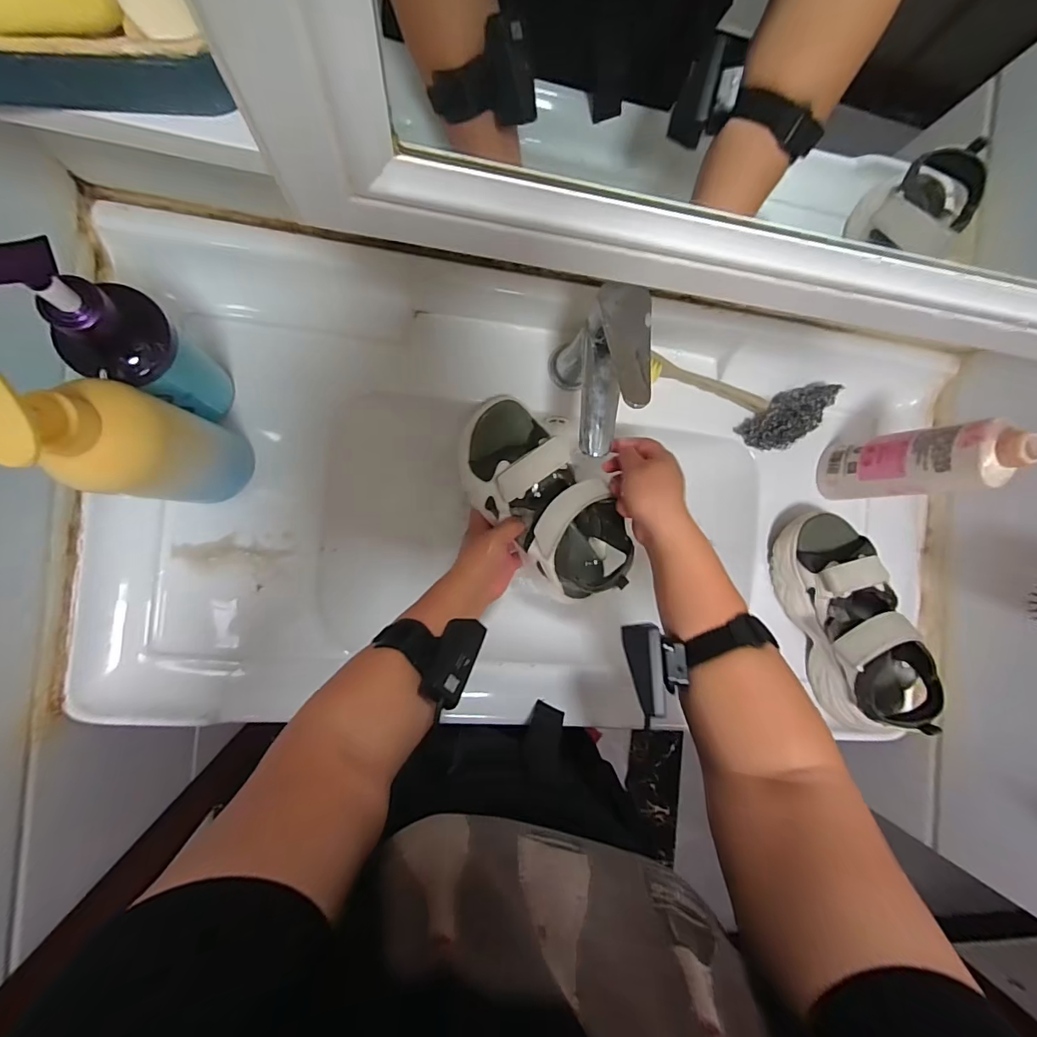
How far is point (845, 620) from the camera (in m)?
0.474
